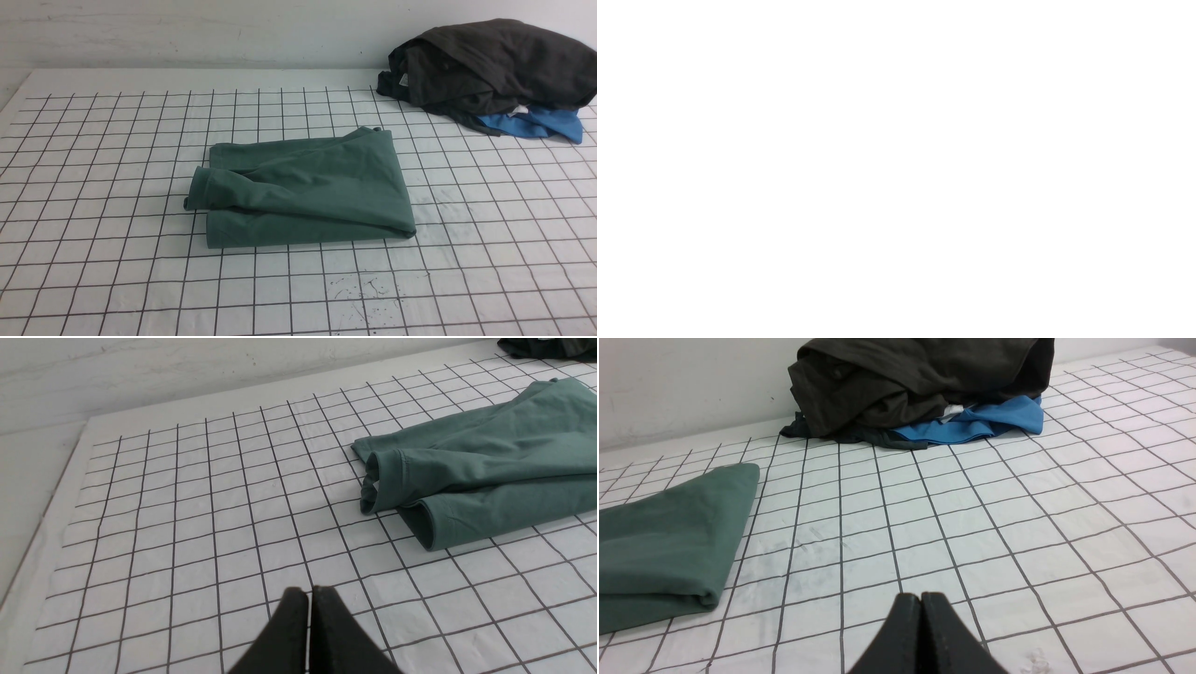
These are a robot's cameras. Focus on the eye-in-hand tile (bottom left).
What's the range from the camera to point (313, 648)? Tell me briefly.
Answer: From the lens, point (313, 648) is about 10.6 centimetres away.
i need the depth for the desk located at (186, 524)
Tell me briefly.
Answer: The range from the camera to the desk located at (186, 524) is 52.5 centimetres.
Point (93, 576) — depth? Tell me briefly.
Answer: In this image, the depth of point (93, 576) is roughly 48.0 centimetres.
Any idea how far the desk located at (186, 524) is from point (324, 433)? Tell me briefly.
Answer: distance from the desk located at (186, 524) to point (324, 433) is roughly 25.3 centimetres
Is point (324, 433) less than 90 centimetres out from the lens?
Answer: yes
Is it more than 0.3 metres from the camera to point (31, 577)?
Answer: yes
